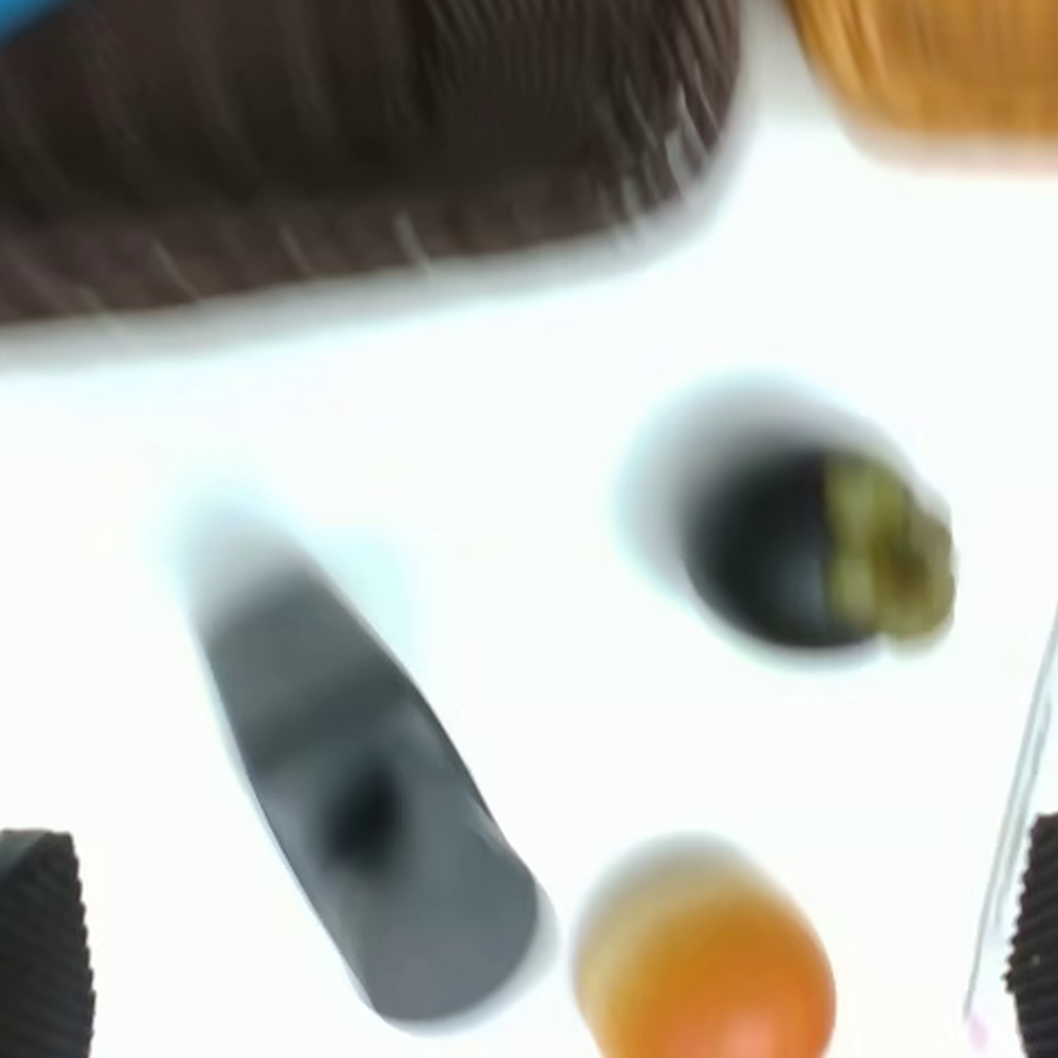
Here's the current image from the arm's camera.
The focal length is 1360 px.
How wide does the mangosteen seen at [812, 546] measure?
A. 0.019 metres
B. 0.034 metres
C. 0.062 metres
C
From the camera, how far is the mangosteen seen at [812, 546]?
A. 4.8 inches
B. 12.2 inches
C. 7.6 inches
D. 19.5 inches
B
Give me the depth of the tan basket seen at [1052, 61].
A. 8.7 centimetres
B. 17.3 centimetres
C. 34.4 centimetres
C
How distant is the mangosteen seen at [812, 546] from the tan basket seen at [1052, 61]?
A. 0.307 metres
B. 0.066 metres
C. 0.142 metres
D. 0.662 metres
C
